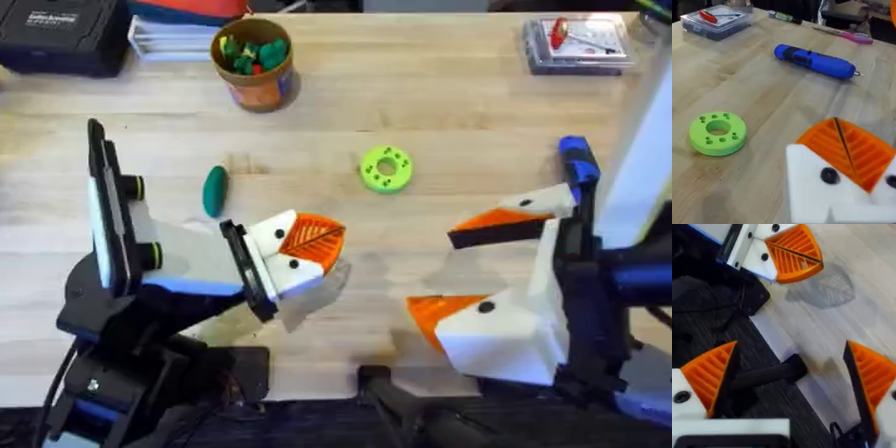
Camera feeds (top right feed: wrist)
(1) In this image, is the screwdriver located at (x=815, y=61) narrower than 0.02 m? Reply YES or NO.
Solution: NO
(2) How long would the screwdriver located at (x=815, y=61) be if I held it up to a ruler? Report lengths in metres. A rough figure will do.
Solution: around 0.21 m
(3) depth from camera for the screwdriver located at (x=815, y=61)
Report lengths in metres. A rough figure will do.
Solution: 0.61 m or so.
